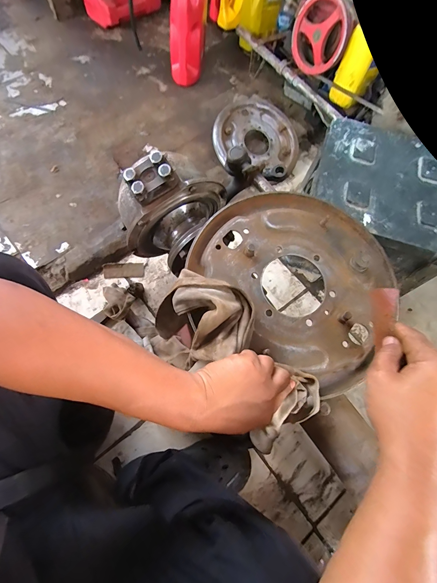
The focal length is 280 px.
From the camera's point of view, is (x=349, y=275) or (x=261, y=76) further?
(x=261, y=76)

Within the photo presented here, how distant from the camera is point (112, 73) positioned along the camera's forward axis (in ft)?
3.425

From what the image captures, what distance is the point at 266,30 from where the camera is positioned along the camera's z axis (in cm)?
110.5

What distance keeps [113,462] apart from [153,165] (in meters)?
0.595

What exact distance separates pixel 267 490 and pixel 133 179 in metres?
0.672

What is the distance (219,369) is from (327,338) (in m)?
0.180

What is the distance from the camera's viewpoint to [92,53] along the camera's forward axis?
1.065m

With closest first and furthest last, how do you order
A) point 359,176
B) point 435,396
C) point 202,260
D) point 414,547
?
point 414,547 < point 435,396 < point 202,260 < point 359,176

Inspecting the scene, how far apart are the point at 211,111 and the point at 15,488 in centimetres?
111.8

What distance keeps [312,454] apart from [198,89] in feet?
4.040

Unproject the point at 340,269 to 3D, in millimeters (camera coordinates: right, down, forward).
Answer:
(175, -30, 414)

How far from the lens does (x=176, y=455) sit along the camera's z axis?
1.516 feet

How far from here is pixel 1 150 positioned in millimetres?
856

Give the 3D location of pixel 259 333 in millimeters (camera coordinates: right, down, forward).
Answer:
(53, 57, 368)

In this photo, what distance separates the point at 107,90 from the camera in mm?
1035

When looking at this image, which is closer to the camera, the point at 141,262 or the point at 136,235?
the point at 136,235

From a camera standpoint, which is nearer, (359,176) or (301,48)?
(359,176)

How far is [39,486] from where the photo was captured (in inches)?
11.18

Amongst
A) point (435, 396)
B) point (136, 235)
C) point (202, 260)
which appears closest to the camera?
point (435, 396)

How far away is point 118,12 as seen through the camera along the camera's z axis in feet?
3.516

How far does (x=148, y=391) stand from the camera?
23.4cm

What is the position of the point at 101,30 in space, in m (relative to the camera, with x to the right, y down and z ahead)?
(-0.455, -0.993, 1.101)

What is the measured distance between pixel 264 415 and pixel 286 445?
44.6 cm
